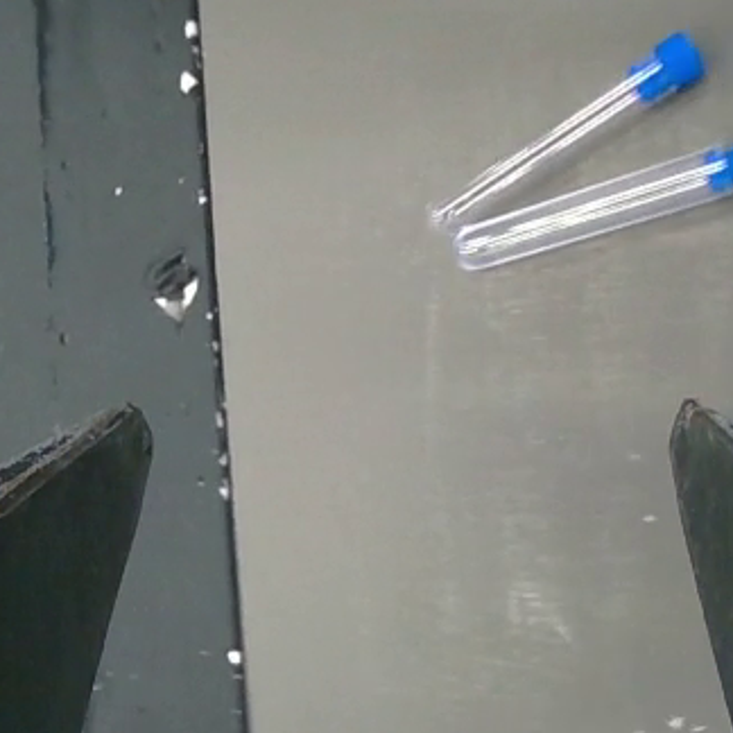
Q: hand lined up w/ the blue-capped test tube at <670, 69> to within 4 cm?
A: no
Q: Tell me how much farther the gripper must advance to line up with the blue-capped test tube at <670, 69>. Reply in plain English.
A: The approach-axis offset between the TCP and the blue-capped test tube at <670, 69> is 11.2 cm.
